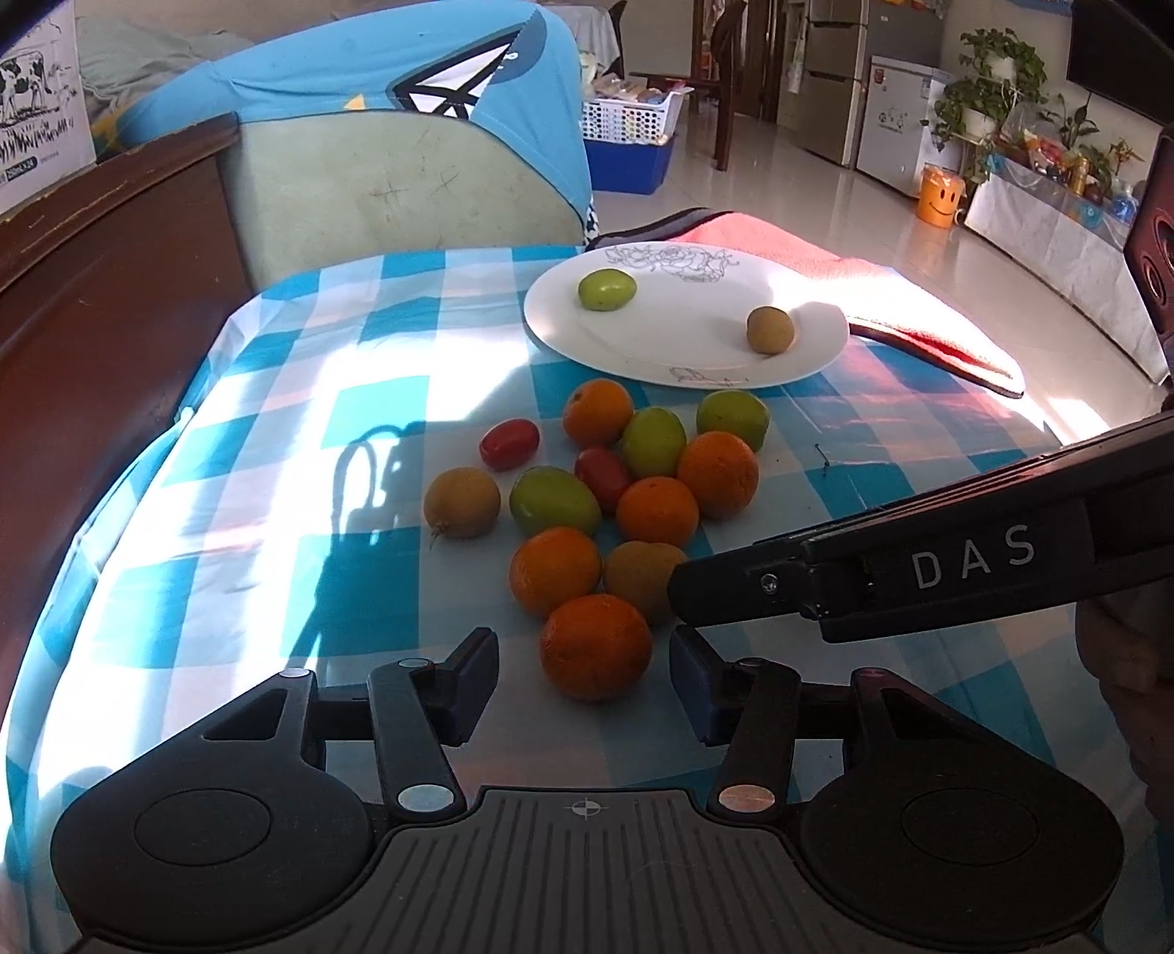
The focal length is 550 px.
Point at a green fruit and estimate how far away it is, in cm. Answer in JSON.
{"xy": [548, 498], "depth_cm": 19.6}
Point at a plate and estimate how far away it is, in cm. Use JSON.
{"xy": [682, 329], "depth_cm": 32.1}
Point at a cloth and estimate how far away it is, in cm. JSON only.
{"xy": [275, 544], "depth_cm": 21.0}
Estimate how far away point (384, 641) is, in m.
0.180
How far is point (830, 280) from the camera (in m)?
0.347
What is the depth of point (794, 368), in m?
0.272
